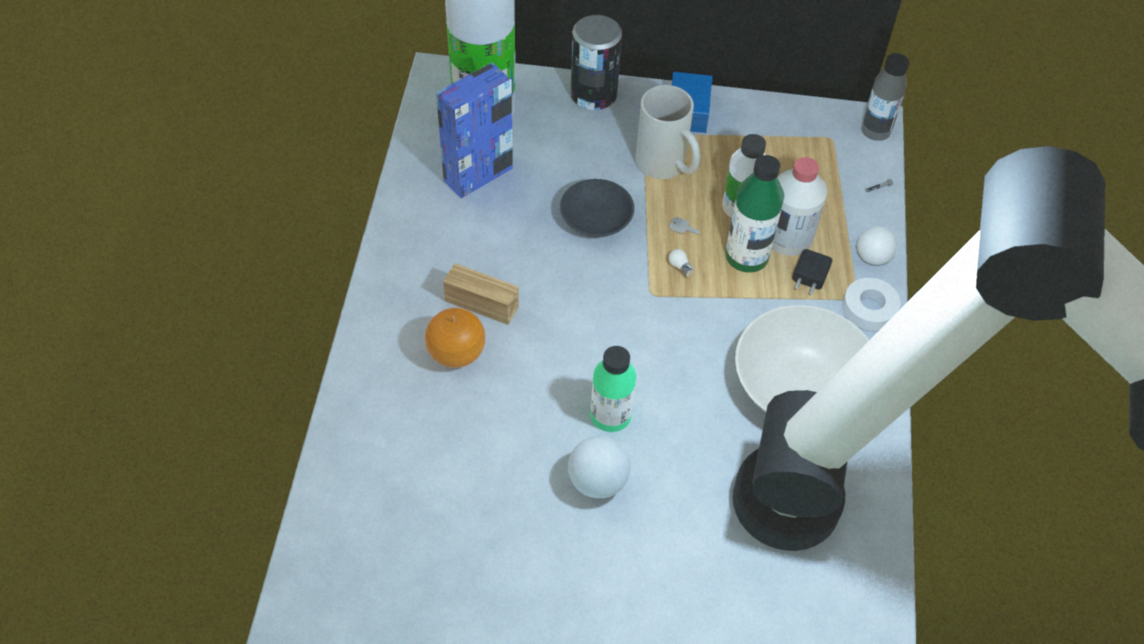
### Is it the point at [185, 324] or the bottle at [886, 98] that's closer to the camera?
The bottle at [886, 98].

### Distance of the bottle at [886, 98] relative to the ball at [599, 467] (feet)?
2.2 ft.

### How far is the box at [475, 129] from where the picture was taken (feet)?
5.3 ft.

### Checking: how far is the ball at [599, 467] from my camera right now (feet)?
4.6 ft.

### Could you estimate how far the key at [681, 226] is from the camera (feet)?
5.5 ft.

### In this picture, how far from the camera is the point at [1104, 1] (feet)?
9.6 ft.

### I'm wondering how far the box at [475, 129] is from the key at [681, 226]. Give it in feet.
1.0 ft.

